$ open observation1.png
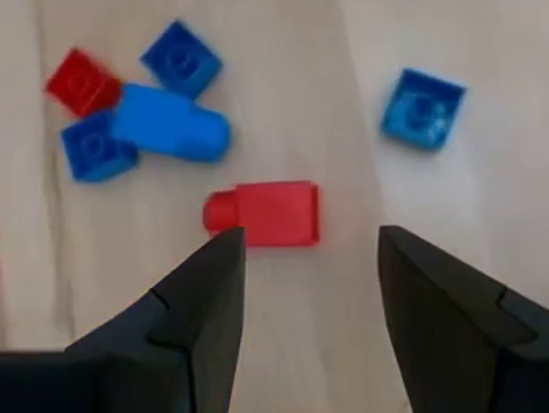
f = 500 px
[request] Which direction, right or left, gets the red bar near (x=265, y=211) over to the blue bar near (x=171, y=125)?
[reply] left
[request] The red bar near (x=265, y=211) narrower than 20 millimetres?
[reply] no
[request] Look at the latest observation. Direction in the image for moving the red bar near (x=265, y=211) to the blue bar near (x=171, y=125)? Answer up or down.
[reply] up
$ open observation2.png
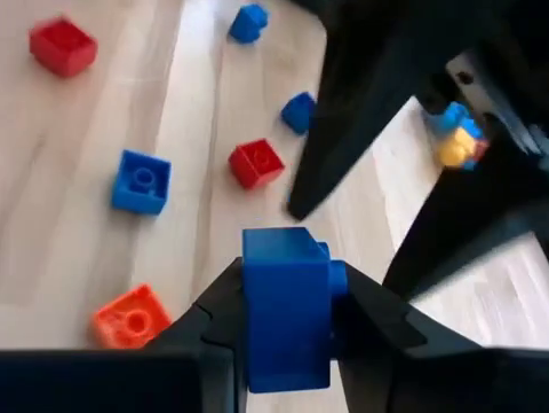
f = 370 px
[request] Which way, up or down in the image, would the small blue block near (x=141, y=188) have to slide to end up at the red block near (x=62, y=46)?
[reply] up
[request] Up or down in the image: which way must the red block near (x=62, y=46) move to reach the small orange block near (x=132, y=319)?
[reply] down
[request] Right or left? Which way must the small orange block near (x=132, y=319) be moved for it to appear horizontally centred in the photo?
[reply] right
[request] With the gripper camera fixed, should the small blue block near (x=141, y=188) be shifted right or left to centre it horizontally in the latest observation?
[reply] right
